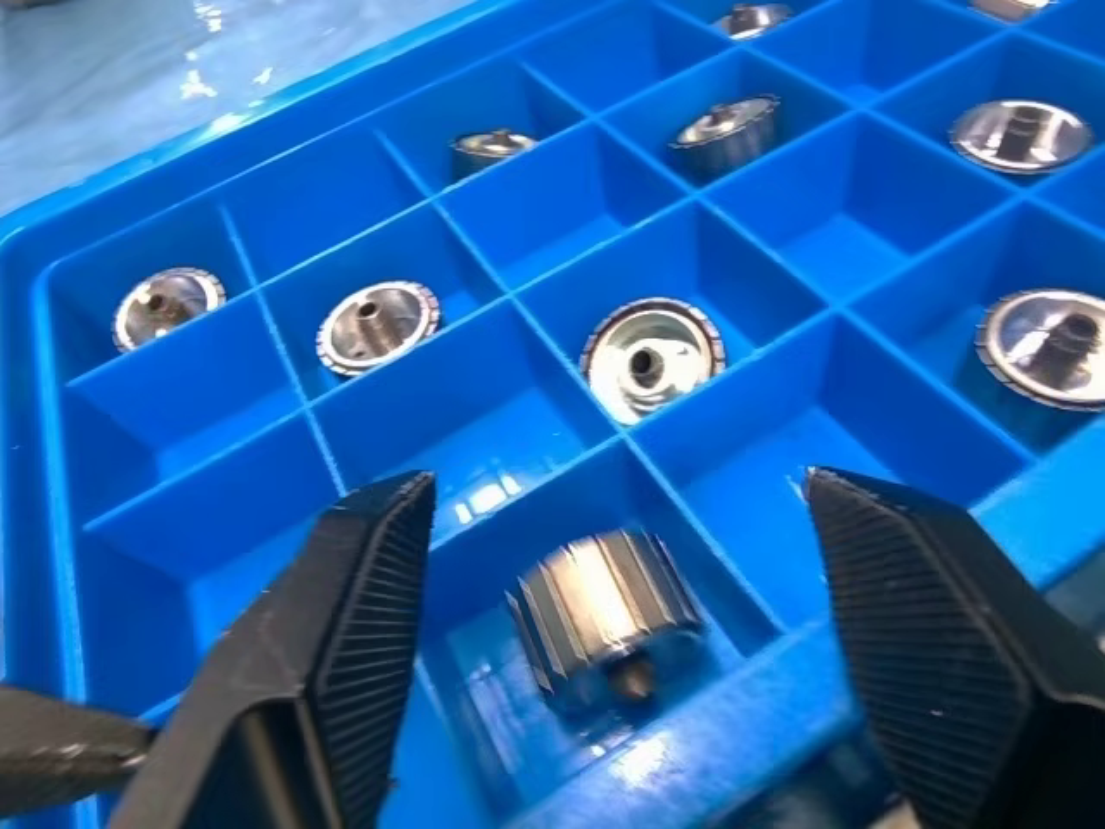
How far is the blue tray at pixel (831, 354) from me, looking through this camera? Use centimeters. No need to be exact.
around 16 centimeters
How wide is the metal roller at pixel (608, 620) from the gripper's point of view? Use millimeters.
around 34 millimeters
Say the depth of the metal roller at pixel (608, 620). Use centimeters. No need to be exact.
around 13 centimeters
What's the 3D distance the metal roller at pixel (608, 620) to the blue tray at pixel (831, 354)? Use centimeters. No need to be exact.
around 8 centimeters
